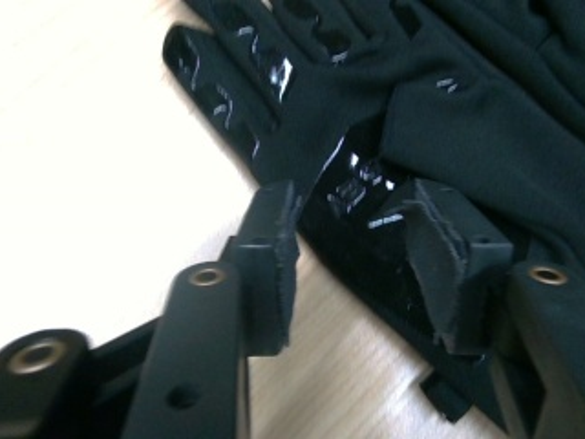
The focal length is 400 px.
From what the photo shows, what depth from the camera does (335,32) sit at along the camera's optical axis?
0.502ft

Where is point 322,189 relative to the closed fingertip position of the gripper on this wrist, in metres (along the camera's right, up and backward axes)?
(-0.010, 0.011, -0.008)

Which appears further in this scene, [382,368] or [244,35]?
[244,35]

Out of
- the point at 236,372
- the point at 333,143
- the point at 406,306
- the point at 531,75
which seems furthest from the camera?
the point at 531,75

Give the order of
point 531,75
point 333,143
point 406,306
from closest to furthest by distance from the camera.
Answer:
point 406,306 < point 333,143 < point 531,75

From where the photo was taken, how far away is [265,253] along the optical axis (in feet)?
0.247

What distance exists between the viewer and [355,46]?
0.489 ft

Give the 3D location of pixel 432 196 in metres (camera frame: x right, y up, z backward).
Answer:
(0.036, 0.006, -0.099)

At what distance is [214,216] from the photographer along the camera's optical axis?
129mm

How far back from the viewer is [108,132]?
0.138 meters

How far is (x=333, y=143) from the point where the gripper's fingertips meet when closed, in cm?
3.1

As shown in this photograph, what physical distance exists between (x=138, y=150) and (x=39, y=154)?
0.100 feet

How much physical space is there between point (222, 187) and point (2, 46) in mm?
94

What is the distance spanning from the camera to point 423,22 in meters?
0.154

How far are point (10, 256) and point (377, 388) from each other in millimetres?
114

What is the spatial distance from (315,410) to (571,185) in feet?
0.369

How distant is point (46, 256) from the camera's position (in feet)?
0.405

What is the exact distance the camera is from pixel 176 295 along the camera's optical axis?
0.070 m

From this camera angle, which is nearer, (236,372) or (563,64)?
(236,372)

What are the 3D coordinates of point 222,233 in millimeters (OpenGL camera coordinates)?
(-22, -4, -128)

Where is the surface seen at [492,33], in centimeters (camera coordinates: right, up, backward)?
(8.3, 7.7, -15.7)

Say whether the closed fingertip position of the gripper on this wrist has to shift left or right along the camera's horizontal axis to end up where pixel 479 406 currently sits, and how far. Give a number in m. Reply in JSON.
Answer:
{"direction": "right", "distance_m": 0.028}

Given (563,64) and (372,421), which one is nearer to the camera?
(372,421)

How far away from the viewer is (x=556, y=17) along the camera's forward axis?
160mm

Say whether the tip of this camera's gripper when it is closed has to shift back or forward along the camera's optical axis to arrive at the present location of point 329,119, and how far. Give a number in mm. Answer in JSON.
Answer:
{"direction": "forward", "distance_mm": 20}

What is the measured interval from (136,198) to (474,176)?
0.361 feet

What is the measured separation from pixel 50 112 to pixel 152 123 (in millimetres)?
34
